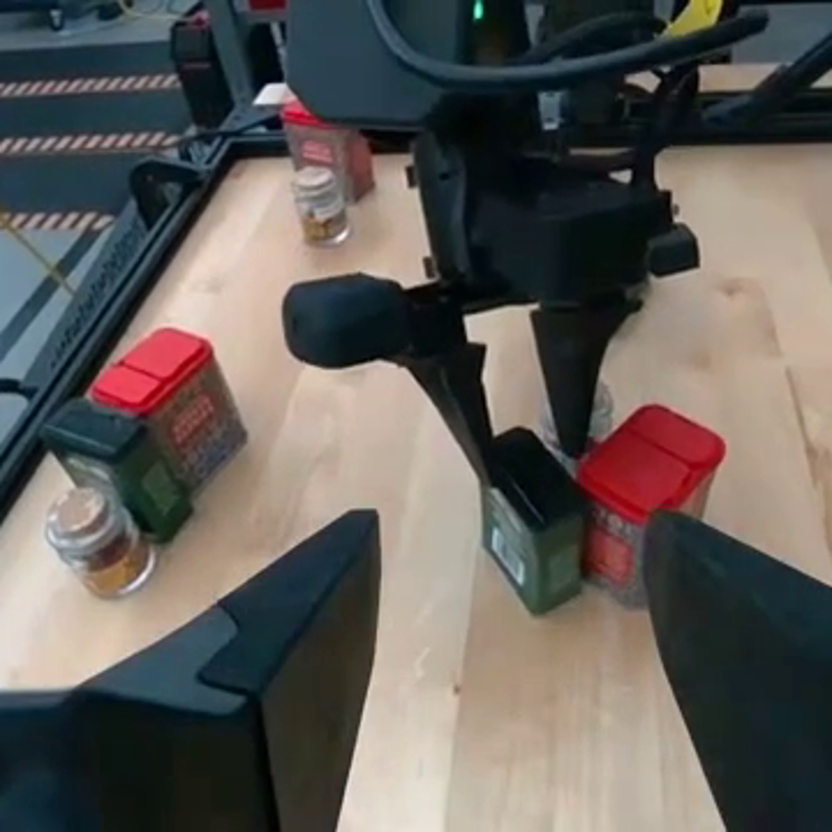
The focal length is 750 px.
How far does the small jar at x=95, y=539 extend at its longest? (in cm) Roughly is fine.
7
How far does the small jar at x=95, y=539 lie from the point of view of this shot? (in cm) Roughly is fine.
39
